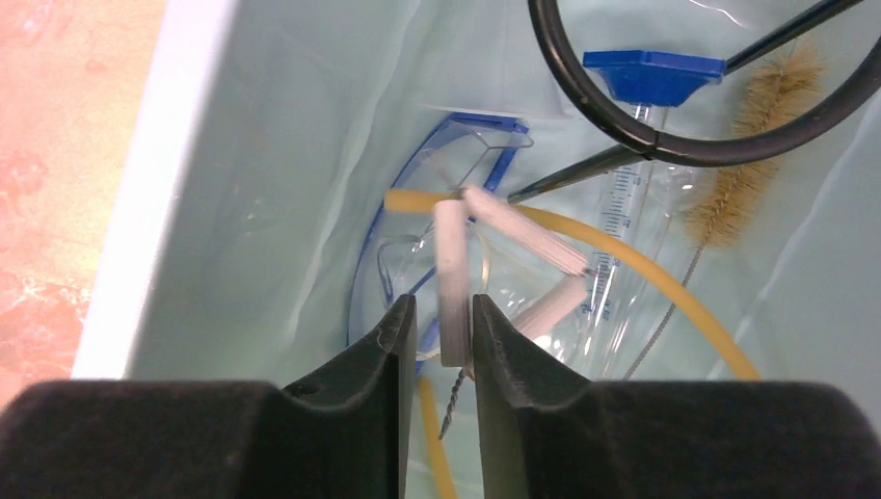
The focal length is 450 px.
Input: how much to nudge the hand left or right for the blue cap
Output: It's 7.9 cm to the right.
Input: Should the end effector go left or right so it's aligned with the brush located at (781,98)?
Output: I'd say right.
Input: Along the gripper's pointing direction, would the brush located at (781,98) lie beyond a 16 cm advance?
Output: no
Input: How far is it, along the gripper's heading, from the fingertips to the blue cap?
Output: Still 7.7 cm.
